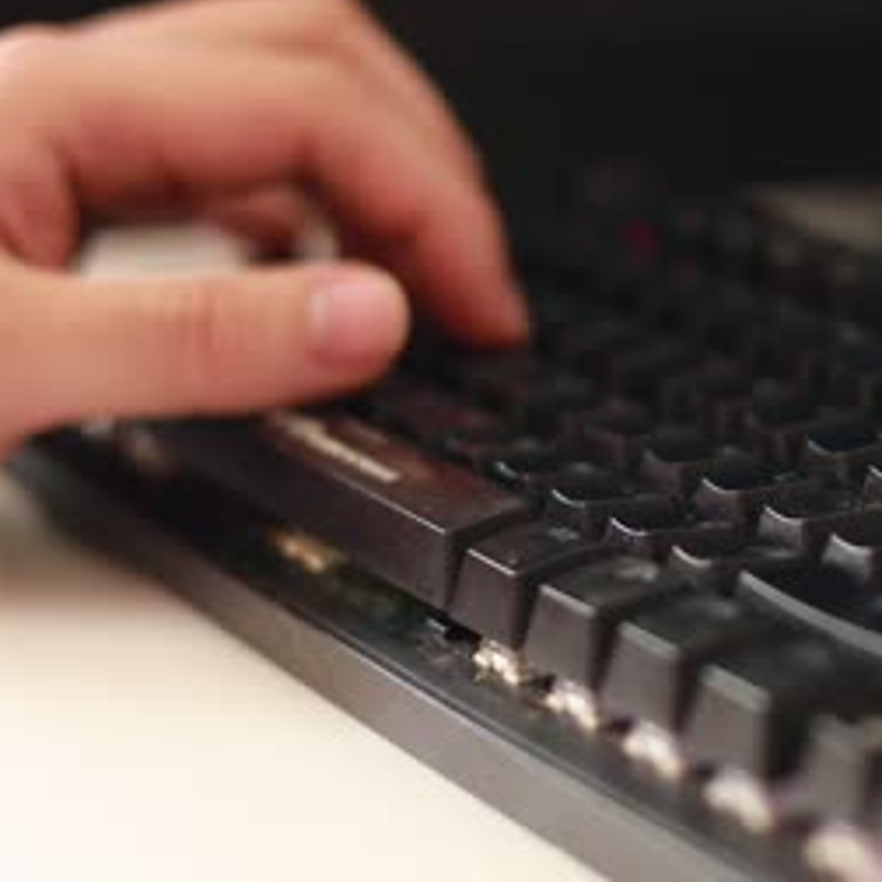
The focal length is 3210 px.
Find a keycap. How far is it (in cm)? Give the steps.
Location: (355, 491)
Edge pixels: (159, 428), (505, 526)
Size in the image = √((505 − 159)² + (526 − 428)²) = 360 px
True size ≈ 7.0 cm
Depth = focal length × true size ÷ size in the image = 3210 × 7.0 ÷ 360 = 62.4 cm
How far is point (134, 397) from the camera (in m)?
0.669
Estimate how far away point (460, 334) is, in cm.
73.0
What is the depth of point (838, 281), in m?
0.719
